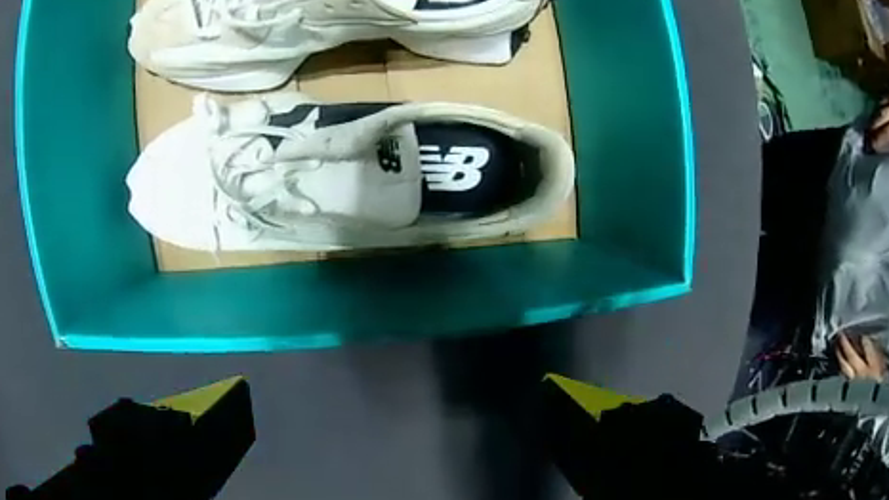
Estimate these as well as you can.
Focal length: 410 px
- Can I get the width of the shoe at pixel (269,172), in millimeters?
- 83 millimeters
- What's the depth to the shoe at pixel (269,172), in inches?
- 8.2 inches
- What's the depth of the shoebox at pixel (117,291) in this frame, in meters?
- 0.239 meters
